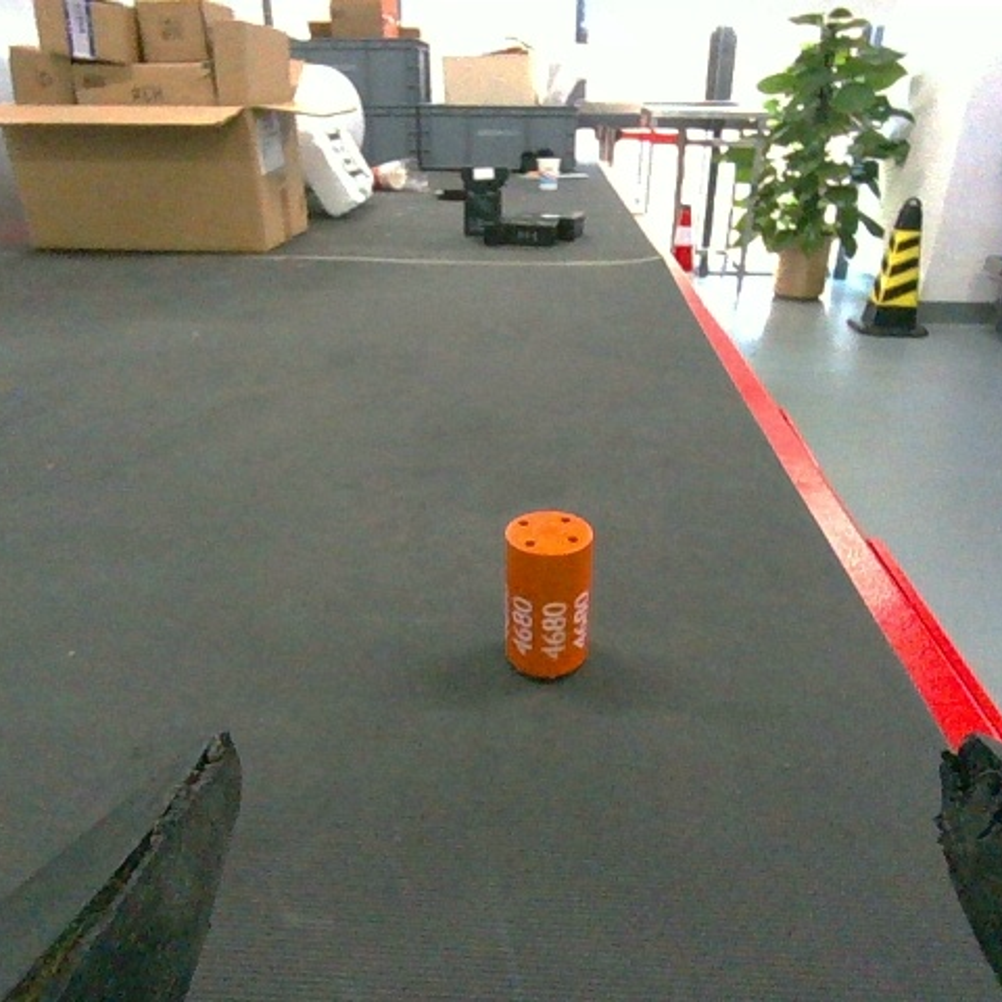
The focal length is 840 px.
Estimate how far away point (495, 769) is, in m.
0.39
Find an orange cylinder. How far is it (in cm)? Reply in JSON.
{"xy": [552, 595], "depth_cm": 41.5}
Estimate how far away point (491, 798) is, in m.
0.37
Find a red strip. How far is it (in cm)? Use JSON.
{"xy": [867, 587], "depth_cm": 52.7}
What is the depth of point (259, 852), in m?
0.34
